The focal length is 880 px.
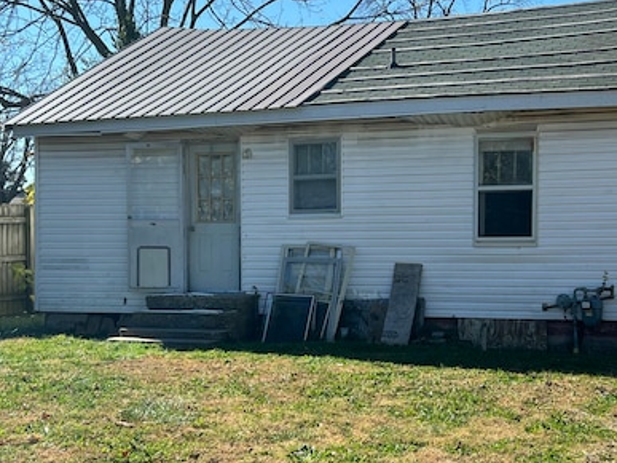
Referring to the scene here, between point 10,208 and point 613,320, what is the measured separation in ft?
33.6

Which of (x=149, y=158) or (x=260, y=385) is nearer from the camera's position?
(x=260, y=385)

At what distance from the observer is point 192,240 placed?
486 inches

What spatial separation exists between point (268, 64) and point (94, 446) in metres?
8.29

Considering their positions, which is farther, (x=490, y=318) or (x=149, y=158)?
(x=149, y=158)

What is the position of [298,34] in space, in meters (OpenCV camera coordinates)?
(-0.15, -3.18, 14.45)

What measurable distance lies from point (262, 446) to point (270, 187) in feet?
20.3

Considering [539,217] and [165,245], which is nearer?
[539,217]

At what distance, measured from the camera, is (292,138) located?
11.5 meters

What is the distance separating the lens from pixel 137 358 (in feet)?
31.7

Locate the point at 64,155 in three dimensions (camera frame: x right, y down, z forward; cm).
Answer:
(-345, -106, 1269)

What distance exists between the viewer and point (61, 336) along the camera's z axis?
11873 millimetres

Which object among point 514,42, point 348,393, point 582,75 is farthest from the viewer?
point 514,42

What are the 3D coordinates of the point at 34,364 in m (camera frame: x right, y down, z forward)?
(-2.84, 1.38, 9.16)

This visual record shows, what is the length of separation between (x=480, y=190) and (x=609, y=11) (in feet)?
11.6

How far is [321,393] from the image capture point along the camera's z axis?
7.57m

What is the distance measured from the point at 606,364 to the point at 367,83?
4.64 metres

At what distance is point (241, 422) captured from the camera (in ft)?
21.2

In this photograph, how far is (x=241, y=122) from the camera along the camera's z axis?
1127 centimetres

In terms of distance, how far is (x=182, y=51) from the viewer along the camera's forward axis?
47.9ft

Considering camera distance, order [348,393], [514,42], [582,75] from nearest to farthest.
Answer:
1. [348,393]
2. [582,75]
3. [514,42]

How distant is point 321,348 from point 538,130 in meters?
3.58

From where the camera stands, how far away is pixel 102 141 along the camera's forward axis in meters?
12.5
